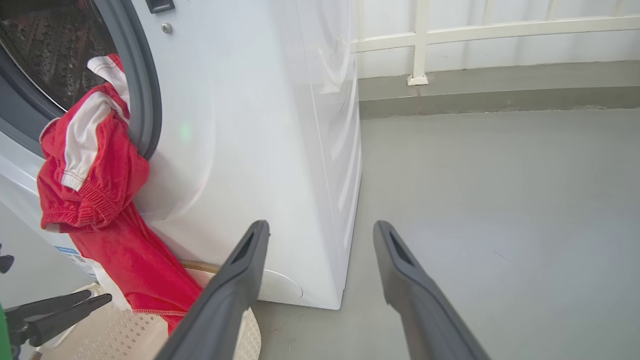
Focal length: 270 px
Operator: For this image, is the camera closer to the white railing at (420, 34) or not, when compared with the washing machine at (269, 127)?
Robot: No.
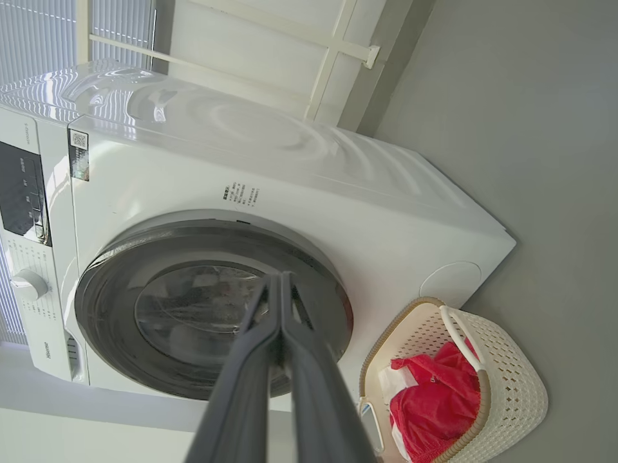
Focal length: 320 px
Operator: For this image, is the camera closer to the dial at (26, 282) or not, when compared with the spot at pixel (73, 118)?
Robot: No.
